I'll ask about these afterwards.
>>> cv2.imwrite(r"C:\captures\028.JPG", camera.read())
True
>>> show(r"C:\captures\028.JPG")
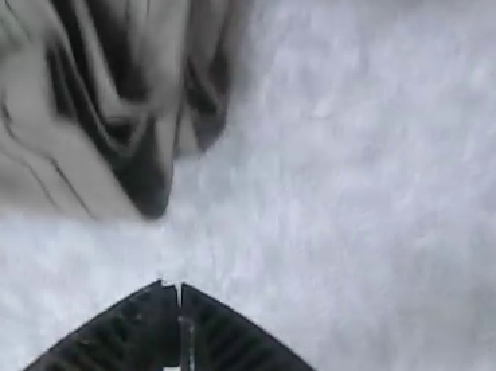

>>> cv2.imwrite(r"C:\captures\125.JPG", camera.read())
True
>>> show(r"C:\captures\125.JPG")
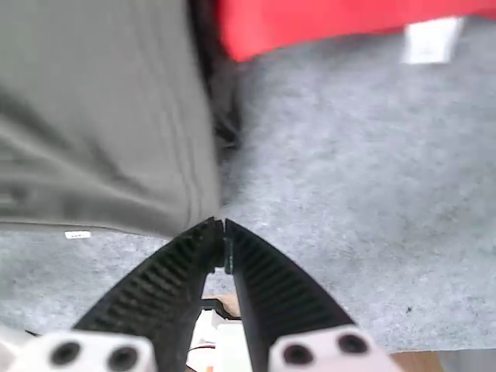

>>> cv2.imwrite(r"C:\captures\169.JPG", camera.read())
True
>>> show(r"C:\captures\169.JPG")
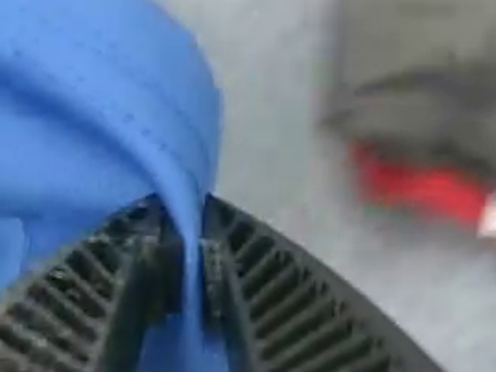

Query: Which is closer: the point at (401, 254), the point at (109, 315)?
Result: point at (109, 315)
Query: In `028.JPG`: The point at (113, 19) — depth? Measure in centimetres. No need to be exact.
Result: 16
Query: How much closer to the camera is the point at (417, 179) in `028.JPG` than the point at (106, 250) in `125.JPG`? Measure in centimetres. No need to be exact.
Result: 4
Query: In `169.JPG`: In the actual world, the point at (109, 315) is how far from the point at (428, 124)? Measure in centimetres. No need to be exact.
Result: 18
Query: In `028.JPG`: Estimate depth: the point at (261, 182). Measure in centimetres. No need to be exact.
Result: 20
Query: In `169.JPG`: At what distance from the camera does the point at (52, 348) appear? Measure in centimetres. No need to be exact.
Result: 10
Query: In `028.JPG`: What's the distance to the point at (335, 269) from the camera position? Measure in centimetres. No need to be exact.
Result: 22
